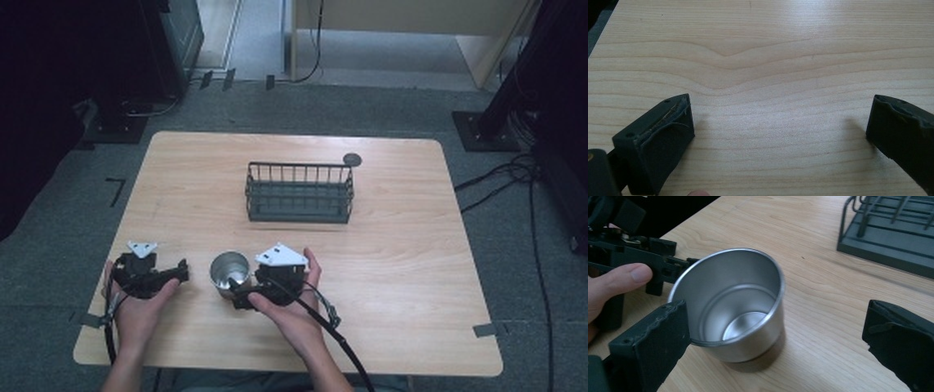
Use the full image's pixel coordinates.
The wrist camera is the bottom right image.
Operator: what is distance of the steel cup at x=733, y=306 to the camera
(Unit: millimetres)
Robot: About 173 mm from the camera.
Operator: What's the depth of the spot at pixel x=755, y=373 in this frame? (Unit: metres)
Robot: About 0.161 m from the camera.
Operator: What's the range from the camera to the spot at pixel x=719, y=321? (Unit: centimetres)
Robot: Depth: 16.9 cm.
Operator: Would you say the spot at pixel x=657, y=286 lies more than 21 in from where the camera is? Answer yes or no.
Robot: No
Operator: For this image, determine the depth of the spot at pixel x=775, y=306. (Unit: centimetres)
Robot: 9.9 cm.
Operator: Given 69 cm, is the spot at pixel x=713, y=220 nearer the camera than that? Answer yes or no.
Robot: Yes
